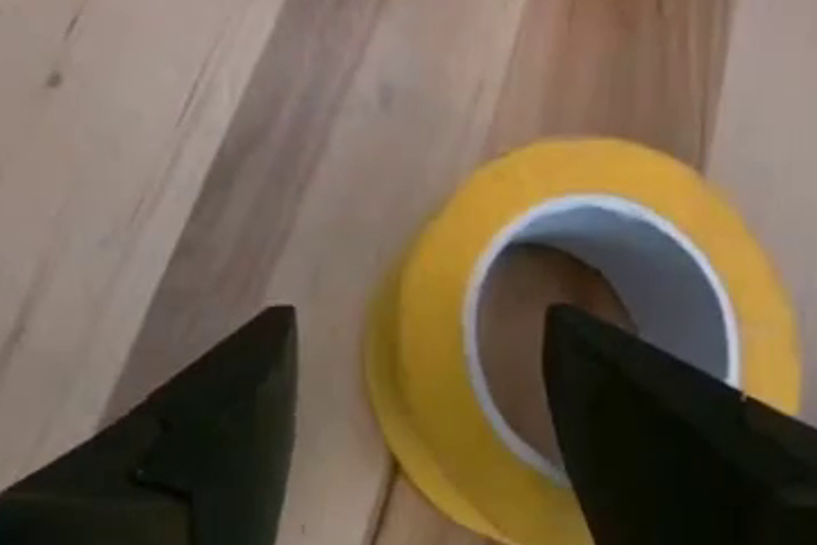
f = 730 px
<question>The yellow tape roll - right of the hand or not?</question>
<answer>yes</answer>
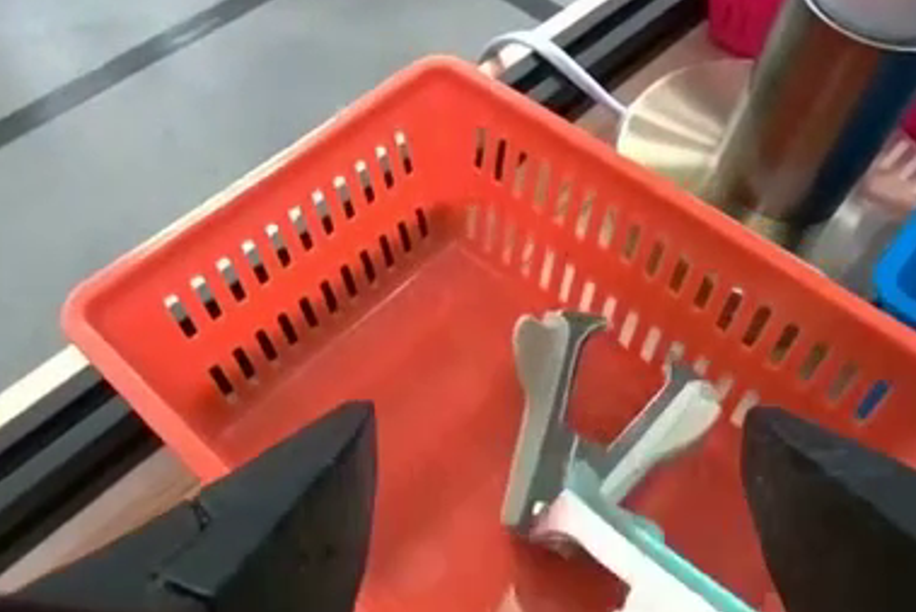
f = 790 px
<question>The orange basket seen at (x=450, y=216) - right of the hand or not?</question>
<answer>no</answer>
